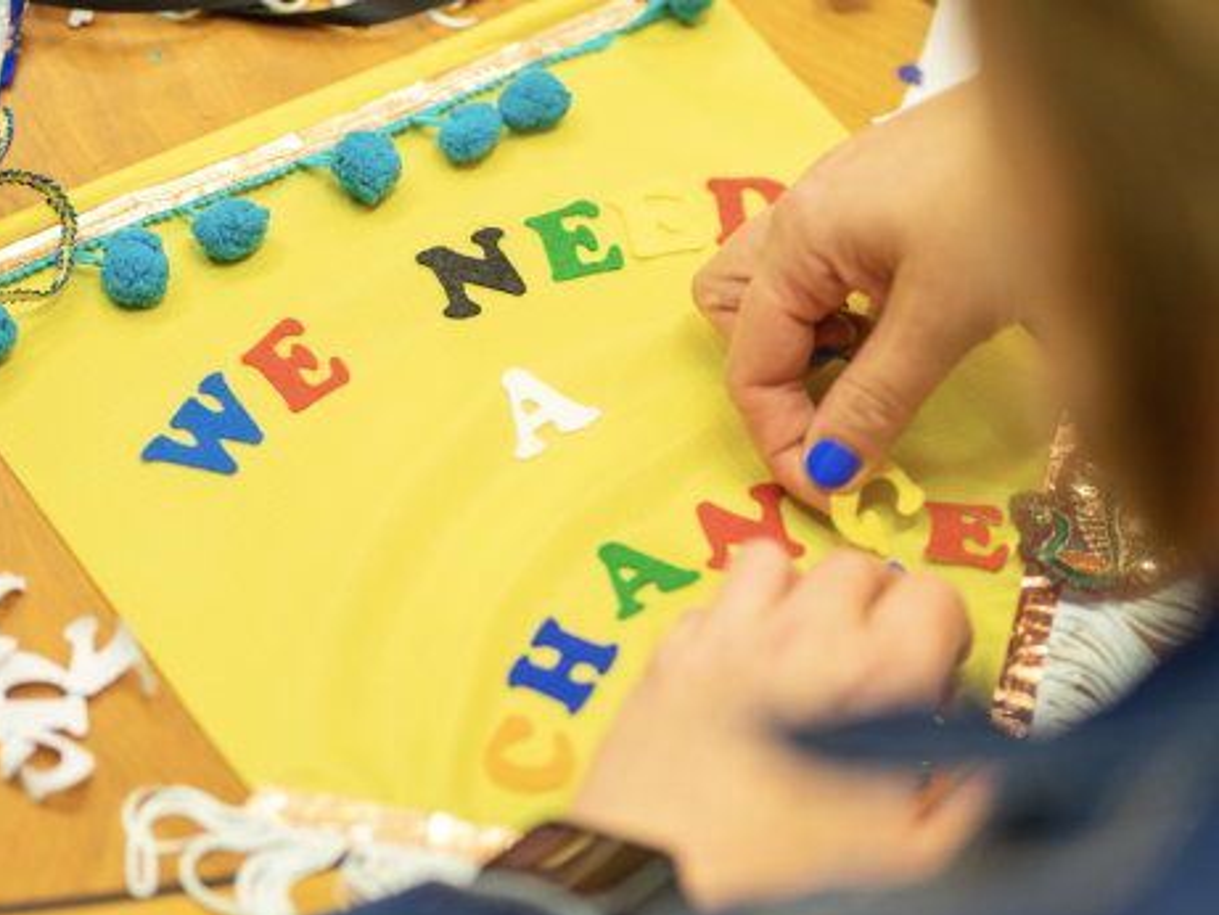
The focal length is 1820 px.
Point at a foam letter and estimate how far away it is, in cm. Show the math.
Position in the image: (207, 432)
Opposite edges: (144, 461), (244, 408)
Size in pixels = √((244 - 144)² + (461 - 408)²) = 113 px
Physical size ≈ 3.7 cm
Depth = focal length · physical size / size in pixels = 1820 · 3.7 / 113 = 59.6 cm
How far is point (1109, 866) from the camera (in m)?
0.400
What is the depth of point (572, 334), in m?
0.629
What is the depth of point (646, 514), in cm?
59.6
